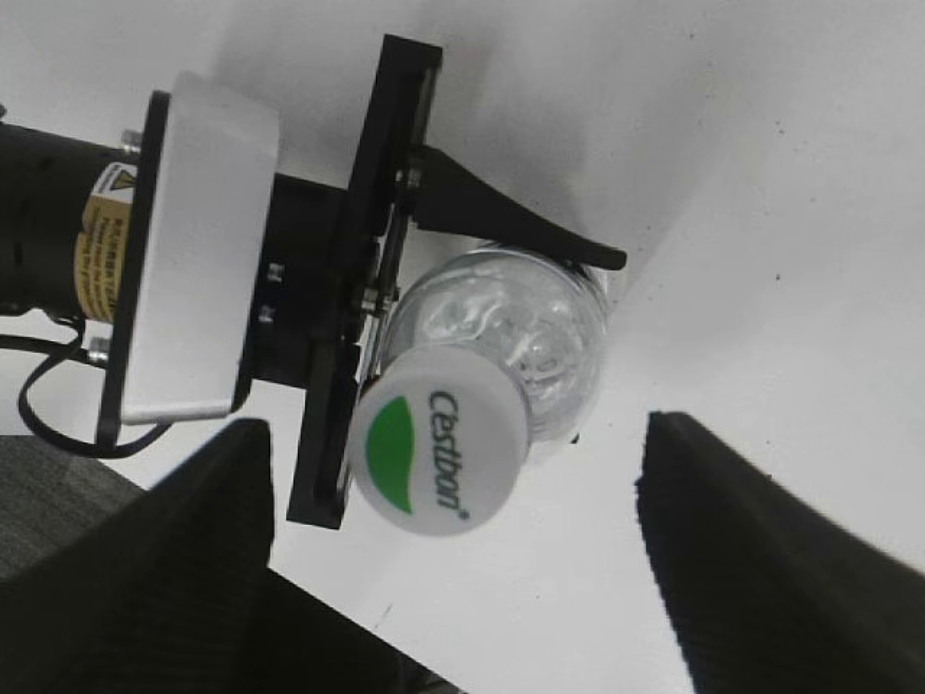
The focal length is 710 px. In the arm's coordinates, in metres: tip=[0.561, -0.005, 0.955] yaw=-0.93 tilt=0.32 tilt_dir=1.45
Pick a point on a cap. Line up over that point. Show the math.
Cap: pixel (431, 457)
Spot straight below the gripper: (460, 468)
Gap right in the picture ≈ -0.005 m
Gap up in the picture ≈ 0.002 m
Picture right, in the arm's axes = (cos(yaw), sin(yaw)) = (cos(-0.93), sin(-0.93)) = (0.598, -0.802)
Picture up, in the arm's axes = (-sin(yaw), cos(yaw)) = (0.802, 0.598)
Move = gap right × picture right + gap up × picture up = -0.005 × (0.598, -0.802) + 0.002 × (0.802, 0.598) = (-0.001, 0.005) m
Goal = tip + move = (0.561, -0.005) + (-0.001, 0.005) = (0.560, 0.000) m
Distance to move = √((-0.001)² + 0.005²) = 0.005 m
Lined up before moving (within 0.02 m)? 0.005 < 0.02, so yes
